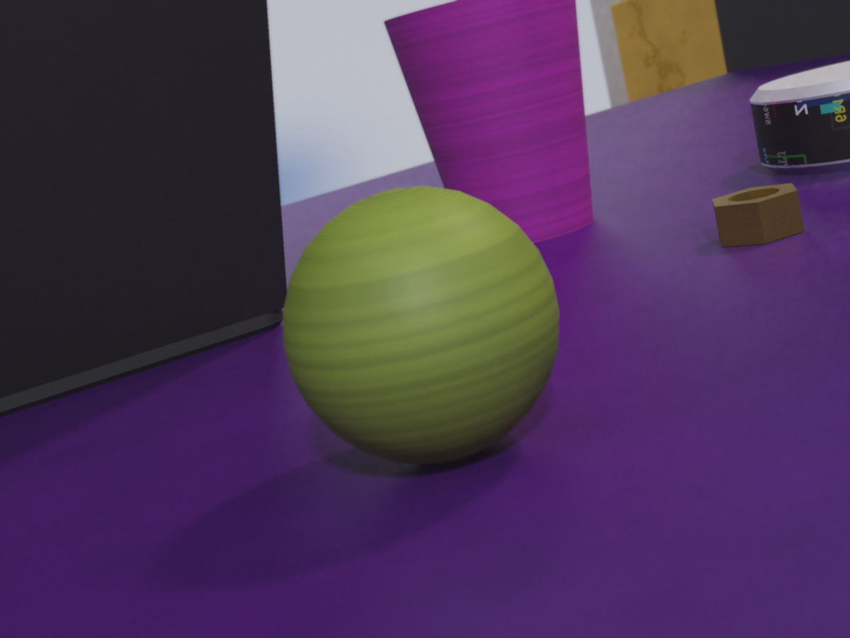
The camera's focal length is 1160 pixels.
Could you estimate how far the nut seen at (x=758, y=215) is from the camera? About 36.2 cm.
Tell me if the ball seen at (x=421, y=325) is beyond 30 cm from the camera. No.
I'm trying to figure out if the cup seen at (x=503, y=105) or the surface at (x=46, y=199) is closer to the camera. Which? The surface at (x=46, y=199).
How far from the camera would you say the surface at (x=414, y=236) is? About 21.6 cm.
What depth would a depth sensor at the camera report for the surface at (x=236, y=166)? About 36.8 cm.
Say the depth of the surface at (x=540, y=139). About 44.9 cm.
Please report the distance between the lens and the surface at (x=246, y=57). About 34.5 cm.
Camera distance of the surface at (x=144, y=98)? About 33.7 cm.
